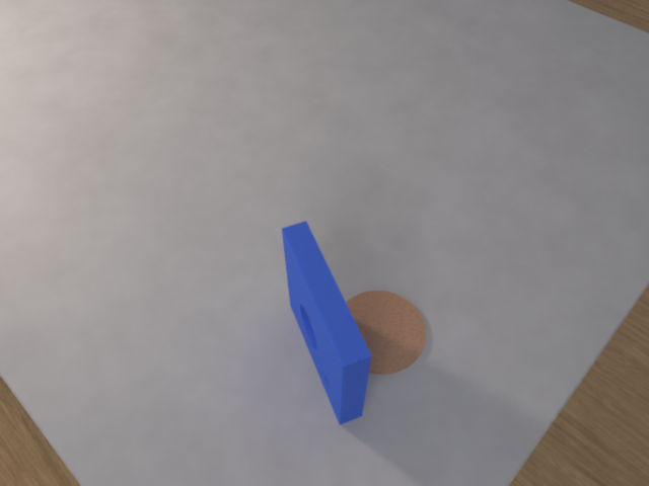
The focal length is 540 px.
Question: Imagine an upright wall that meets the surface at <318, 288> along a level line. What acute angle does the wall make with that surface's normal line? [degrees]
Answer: 0

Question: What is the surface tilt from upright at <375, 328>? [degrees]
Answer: 90

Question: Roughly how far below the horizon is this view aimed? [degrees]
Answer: 54

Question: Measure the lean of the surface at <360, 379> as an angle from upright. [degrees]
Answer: 0

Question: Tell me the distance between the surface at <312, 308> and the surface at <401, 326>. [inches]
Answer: 6

